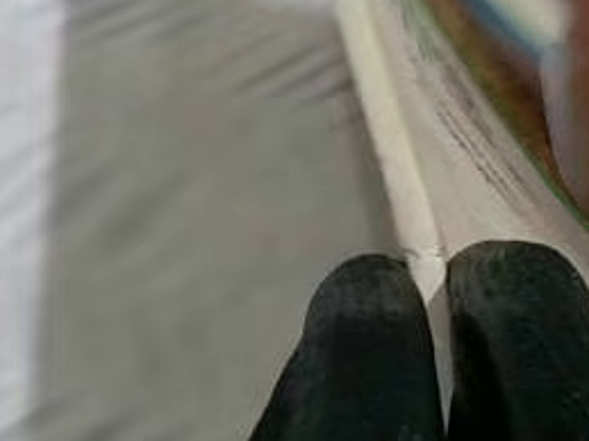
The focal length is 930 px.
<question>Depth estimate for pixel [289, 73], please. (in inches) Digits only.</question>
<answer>12.3</answer>
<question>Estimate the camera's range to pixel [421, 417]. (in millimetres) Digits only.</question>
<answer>68</answer>
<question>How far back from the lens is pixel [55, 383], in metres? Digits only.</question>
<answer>0.241</answer>
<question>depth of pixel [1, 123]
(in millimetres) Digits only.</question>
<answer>260</answer>
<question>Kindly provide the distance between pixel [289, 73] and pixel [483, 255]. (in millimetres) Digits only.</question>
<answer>232</answer>
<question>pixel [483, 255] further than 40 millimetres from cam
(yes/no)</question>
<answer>Yes</answer>
